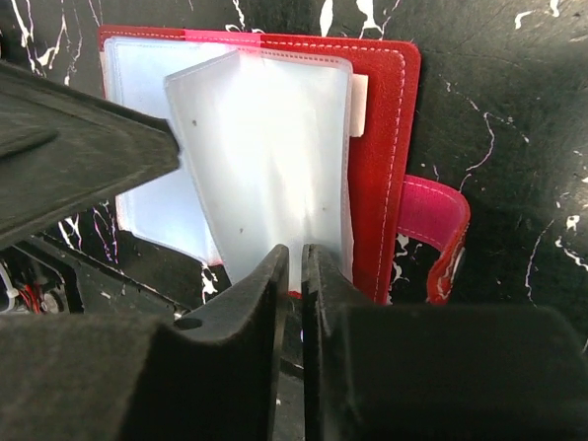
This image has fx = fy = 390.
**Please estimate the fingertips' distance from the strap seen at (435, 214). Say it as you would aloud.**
Five centimetres

